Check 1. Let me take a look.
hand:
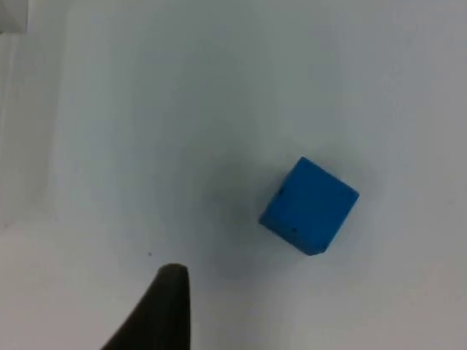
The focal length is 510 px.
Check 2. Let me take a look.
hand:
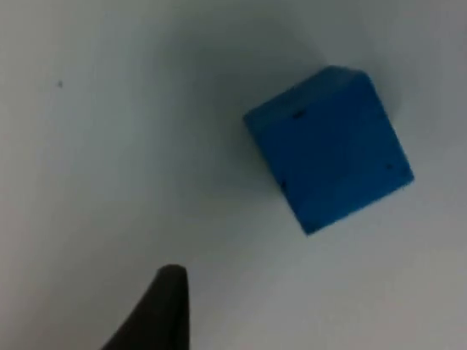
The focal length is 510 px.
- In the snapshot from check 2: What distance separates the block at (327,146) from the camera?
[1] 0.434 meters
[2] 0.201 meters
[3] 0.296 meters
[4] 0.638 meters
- [2] 0.201 meters
